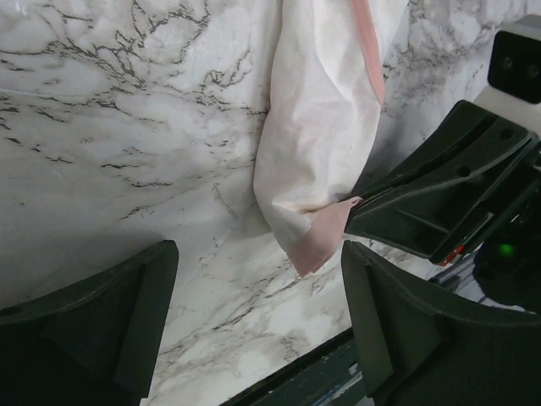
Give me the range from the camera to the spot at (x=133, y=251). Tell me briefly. Looks like 14.2 centimeters.
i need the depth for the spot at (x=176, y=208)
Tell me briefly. About 15.0 centimeters.
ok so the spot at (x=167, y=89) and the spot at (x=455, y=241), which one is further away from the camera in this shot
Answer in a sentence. I'd go with the spot at (x=455, y=241).
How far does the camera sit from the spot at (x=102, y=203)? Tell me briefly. 12.7 centimeters from the camera.
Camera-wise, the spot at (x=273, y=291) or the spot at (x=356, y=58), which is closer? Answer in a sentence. It's the spot at (x=356, y=58).
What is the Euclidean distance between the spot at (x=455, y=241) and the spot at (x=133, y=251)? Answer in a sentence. The distance is about 20.0 centimeters.
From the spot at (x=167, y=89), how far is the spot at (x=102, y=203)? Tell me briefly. Somewhere around 5.1 centimeters.
